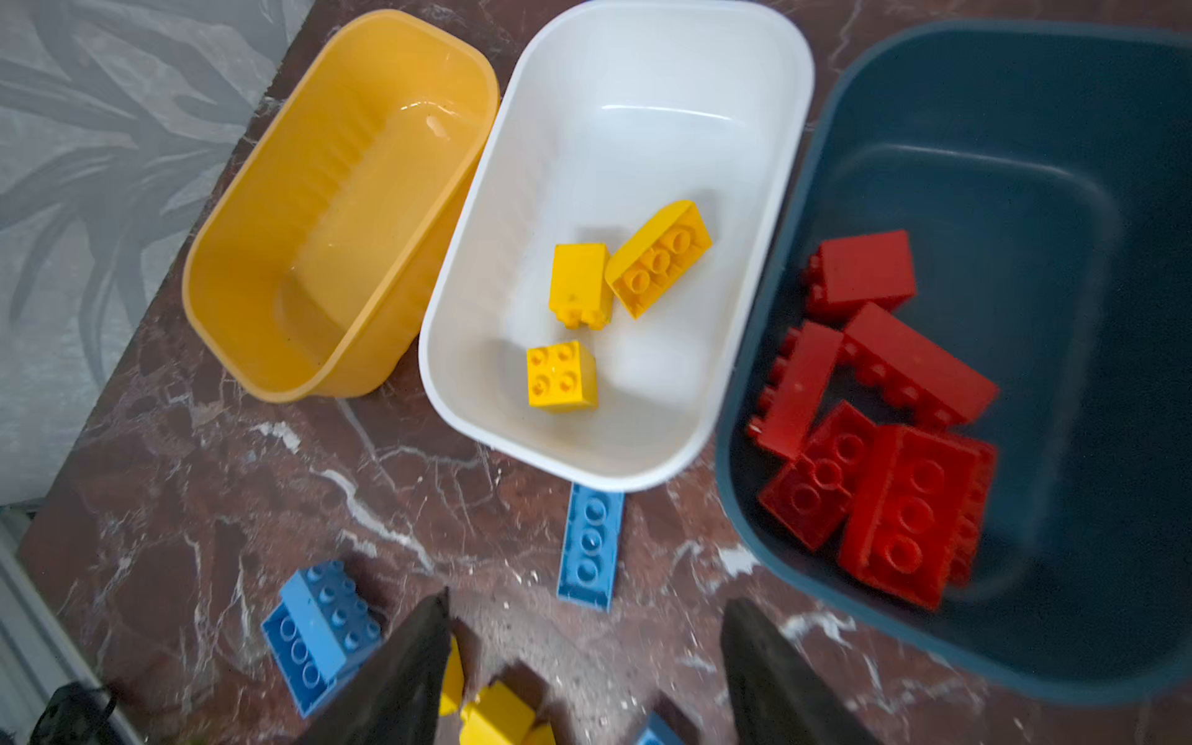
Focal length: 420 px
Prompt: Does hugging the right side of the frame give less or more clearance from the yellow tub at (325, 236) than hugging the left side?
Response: More.

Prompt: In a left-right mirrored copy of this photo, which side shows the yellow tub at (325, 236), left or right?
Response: Right.

